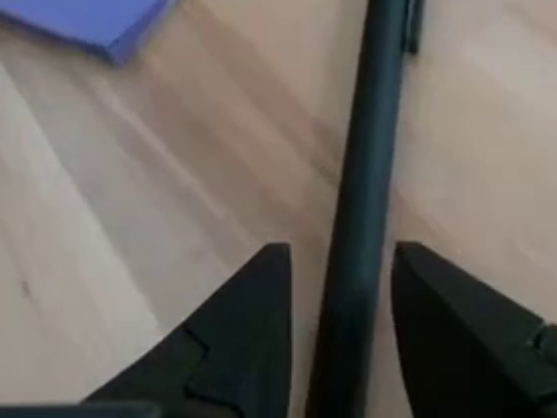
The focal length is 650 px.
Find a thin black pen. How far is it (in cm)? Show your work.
Position in the image: (358, 187)
Opposite edges: (333, 218), (387, 226)
Apparent size = √((387 - 333)² + (226 - 218)²) = 55 px
Actual size ≈ 1.0 cm
Distance = focal length · actual size / apparent size = 650 · 1.0 / 55 = 11.8 cm
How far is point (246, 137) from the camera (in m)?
0.150
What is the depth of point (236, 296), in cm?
8.2
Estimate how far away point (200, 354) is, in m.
0.067
